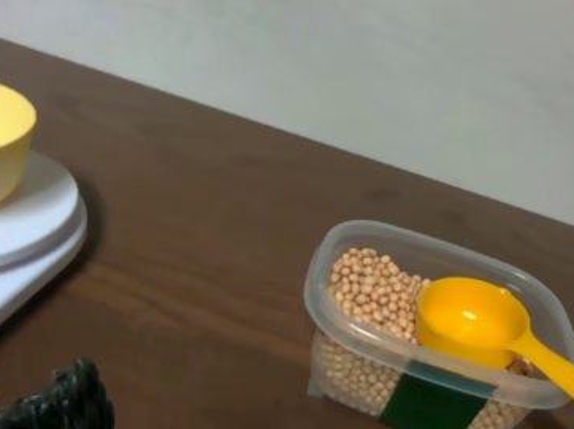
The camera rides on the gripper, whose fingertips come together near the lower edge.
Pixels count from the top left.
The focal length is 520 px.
**Question:** left or right of the jaws: the yellow scoop at x=471, y=314
Tell me briefly.
**Answer:** That's right.

**Question:** Is the gripper going to be short of the yellow scoop at x=471, y=314 even after moving 25 centimetres in the direction it points? True or false?
**Answer:** false

